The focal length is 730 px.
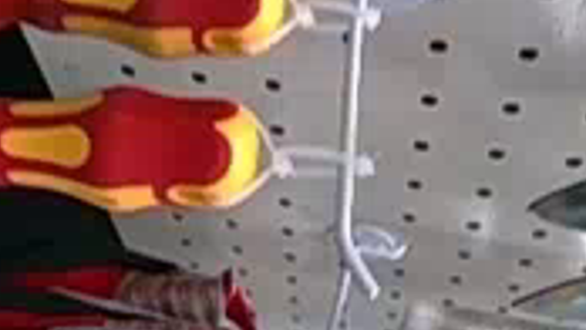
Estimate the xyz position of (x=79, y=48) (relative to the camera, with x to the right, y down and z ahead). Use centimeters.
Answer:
(-8.4, -4.6, 27.9)

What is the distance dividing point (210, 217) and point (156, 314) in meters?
0.073

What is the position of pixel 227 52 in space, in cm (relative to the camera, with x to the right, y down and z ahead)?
(-2.0, -3.4, 21.4)

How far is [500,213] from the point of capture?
0.326 metres

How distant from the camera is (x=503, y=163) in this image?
11.64 inches

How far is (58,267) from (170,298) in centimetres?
5.4

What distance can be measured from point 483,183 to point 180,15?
0.524 feet

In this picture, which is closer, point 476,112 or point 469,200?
point 476,112

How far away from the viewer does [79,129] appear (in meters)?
0.181

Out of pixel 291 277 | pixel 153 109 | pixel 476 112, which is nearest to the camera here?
pixel 153 109

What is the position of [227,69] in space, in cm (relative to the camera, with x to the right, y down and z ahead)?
(-2.5, -3.6, 27.3)

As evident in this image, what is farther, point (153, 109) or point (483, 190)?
point (483, 190)

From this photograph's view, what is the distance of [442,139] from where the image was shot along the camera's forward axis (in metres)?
0.288

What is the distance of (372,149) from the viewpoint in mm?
301

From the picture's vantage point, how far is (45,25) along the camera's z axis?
221 mm

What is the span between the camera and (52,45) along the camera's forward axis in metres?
0.281

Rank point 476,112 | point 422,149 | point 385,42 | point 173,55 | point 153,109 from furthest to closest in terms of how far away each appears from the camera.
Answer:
point 422,149 > point 476,112 > point 385,42 > point 173,55 > point 153,109

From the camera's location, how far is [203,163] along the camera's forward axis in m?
0.180

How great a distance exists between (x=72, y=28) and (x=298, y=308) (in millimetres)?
280

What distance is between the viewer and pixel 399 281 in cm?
40.0

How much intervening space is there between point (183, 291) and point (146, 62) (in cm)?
10.1

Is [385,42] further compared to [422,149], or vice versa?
[422,149]

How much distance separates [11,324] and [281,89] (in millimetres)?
156
